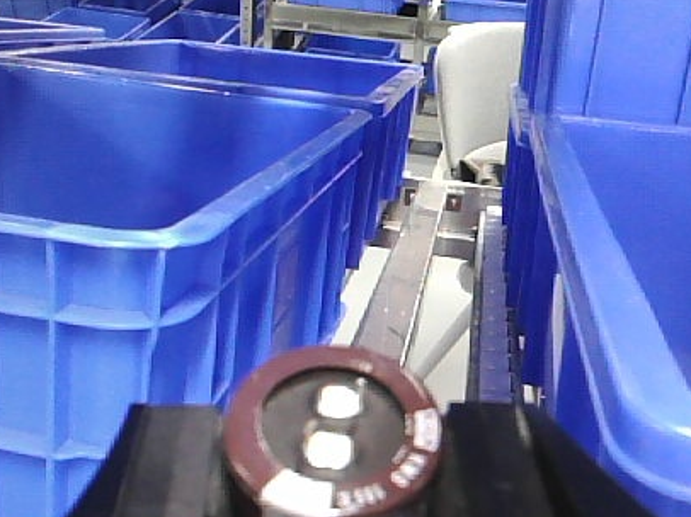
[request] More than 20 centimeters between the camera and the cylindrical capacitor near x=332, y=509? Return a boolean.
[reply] False
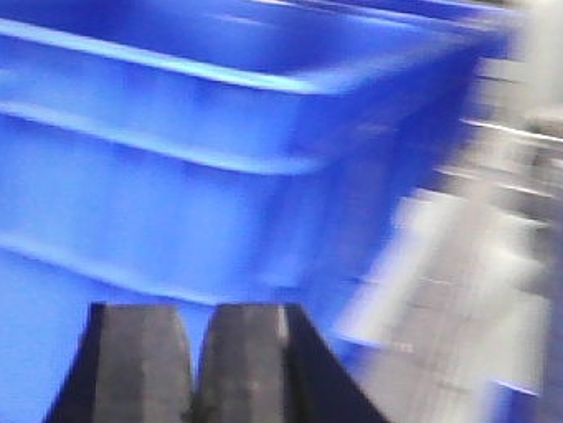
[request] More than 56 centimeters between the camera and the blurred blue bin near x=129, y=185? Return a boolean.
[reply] False
